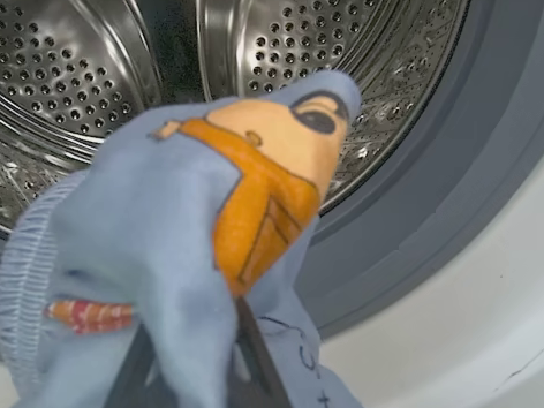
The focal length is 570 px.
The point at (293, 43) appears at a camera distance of 48.7cm.
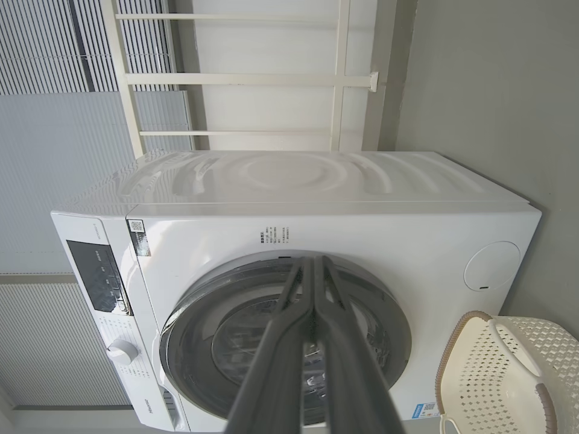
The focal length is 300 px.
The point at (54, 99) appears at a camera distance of 95.0cm.
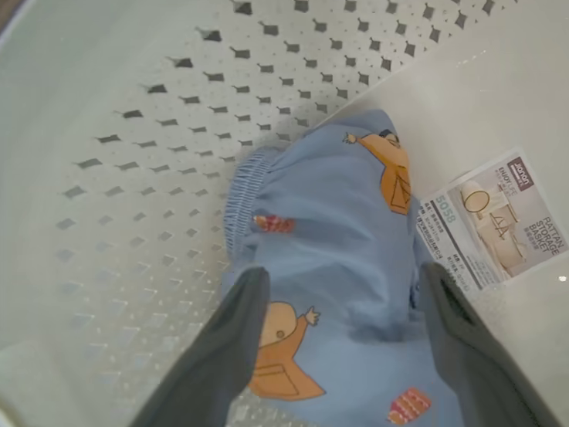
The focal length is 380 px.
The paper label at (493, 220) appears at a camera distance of 15.9cm.
